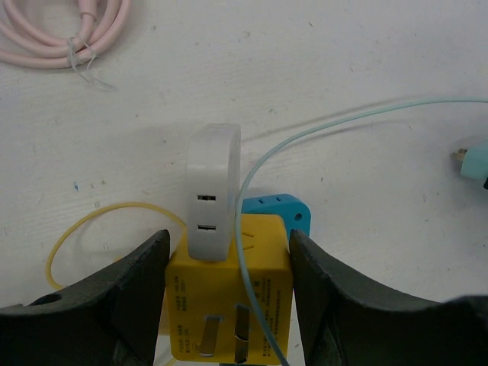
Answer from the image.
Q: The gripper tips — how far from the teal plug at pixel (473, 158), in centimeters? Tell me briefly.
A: 23.1 cm from the fingertips.
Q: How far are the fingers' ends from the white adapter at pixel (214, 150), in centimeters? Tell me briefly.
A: 5.2 cm.
